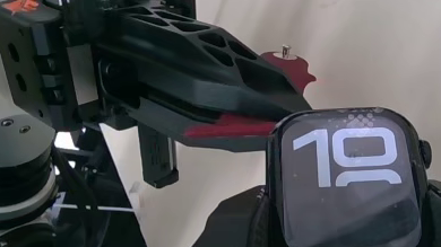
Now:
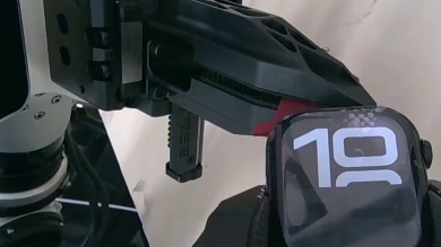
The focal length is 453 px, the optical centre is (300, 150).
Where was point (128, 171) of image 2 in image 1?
[123, 173]
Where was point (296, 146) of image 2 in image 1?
moved
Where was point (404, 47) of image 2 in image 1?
[377, 26]
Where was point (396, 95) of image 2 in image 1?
[372, 76]
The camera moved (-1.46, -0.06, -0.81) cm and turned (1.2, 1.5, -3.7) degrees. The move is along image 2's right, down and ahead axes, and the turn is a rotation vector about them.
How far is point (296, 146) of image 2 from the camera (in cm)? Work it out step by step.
Match in image 1: it moved, so can't triangulate
Depth ≈ 9.4 cm
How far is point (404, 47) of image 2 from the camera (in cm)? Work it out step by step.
Match in image 1: (377, 26)
Lens distortion: small
With the camera's turn undone = (377, 26) rotated by (-1.2, -1.5, 3.7) degrees = (372, 41)
Shift in x = 372 - 404 = -32 px
Pixels from centre = 372 - 300 = 72 px
Depth = (focal length * move right - pixels from centre * move ahead) / shift = (453 * (-1.46) - 72 * (-0.81)) / (-32) = (-661.38 - (-58.32)) / (-32) = -603.06 / (-32) = 18.8 cm
